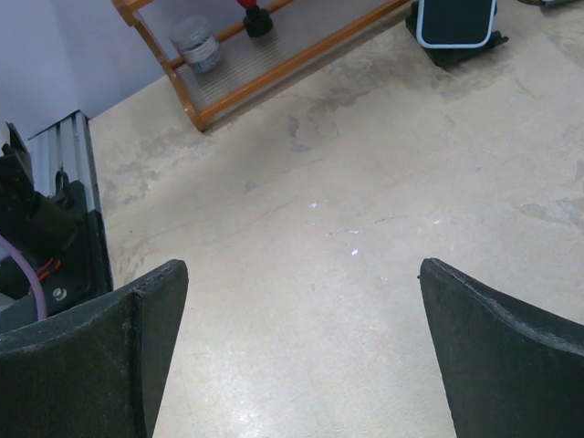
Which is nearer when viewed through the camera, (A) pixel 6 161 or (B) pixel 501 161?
(B) pixel 501 161

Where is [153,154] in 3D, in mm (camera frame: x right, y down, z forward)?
(-185, -86, 540)

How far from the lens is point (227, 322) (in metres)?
0.353

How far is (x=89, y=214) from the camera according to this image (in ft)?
1.647

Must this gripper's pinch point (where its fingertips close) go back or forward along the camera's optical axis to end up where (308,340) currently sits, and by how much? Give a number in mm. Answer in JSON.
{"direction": "forward", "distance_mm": 168}

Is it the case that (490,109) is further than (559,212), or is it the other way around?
(490,109)

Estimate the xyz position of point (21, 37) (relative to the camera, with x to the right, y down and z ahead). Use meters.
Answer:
(-0.387, -0.259, 0.581)

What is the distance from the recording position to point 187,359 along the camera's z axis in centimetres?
34.6

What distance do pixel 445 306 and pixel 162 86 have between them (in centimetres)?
62.8

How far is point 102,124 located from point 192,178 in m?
0.258

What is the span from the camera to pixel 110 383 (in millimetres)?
93

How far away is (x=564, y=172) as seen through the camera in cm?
32.3

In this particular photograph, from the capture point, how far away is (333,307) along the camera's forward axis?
32.6 cm

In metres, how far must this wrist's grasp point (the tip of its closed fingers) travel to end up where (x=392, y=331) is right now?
0.179

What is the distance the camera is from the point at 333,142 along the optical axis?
17.20 inches

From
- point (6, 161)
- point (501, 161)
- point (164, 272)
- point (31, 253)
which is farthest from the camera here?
point (31, 253)

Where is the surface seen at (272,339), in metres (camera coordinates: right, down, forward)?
(-0.016, 0.100, 0.328)

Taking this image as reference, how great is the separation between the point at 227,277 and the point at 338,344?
130 millimetres

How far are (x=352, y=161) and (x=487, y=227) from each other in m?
0.150

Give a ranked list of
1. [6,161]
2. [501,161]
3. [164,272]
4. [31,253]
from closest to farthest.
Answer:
[164,272] < [501,161] < [6,161] < [31,253]

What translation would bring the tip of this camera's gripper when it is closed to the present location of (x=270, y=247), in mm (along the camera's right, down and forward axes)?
(-25, 10, 234)

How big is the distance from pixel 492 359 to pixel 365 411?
0.686 feet

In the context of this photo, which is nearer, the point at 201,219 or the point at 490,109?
the point at 490,109

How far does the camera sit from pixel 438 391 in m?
0.264

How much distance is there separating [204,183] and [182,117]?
0.151 meters

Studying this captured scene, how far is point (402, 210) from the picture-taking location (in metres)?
0.356

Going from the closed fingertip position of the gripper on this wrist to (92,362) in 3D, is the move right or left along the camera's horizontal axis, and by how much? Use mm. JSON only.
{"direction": "left", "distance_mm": 47}
